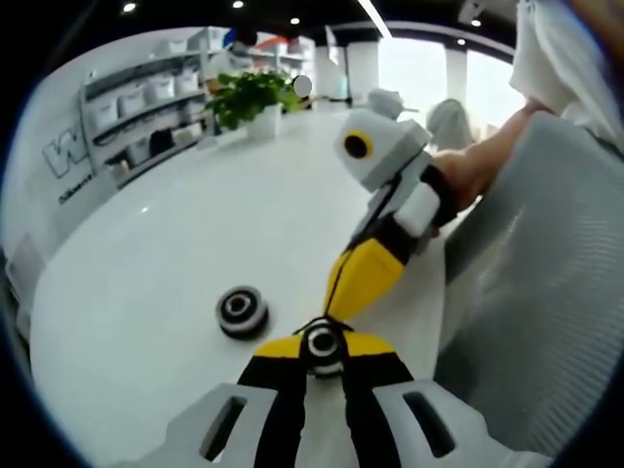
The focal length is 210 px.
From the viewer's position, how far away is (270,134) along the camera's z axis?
706 mm

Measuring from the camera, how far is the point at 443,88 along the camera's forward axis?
3.149 metres

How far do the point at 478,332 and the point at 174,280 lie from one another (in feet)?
1.003

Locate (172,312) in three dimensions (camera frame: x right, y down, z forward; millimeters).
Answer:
(-146, 73, 160)

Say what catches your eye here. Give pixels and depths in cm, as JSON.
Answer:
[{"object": "clamped wheel", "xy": [324, 346], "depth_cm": 12.0}]

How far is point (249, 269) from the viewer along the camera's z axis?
0.200 meters

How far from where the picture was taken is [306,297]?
6.73 inches

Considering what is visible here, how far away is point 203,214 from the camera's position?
0.299 meters

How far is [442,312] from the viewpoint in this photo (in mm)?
144

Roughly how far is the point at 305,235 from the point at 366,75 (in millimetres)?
5425

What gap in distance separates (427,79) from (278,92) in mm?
4875

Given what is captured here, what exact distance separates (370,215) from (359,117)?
0.281 feet

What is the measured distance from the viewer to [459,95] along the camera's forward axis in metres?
3.041

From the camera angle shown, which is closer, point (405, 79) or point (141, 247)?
point (141, 247)

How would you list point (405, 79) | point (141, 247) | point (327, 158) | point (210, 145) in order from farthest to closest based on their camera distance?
point (405, 79)
point (210, 145)
point (327, 158)
point (141, 247)

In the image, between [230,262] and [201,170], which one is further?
[201,170]

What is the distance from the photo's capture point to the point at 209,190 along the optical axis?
378mm

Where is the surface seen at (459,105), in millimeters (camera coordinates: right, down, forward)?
(629, -594, 619)
